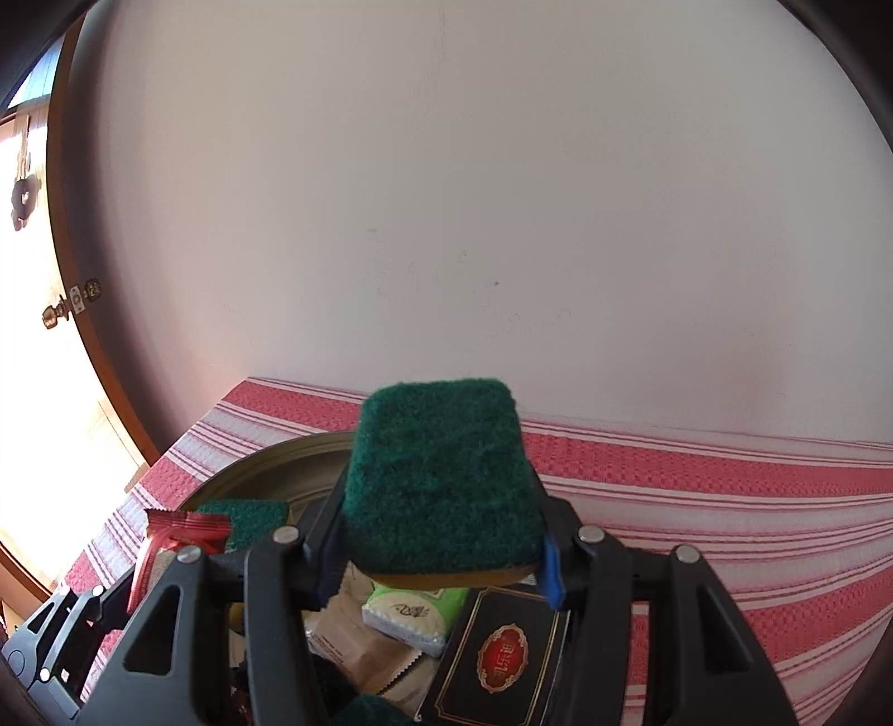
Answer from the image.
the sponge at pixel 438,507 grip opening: 4.8 centimeters
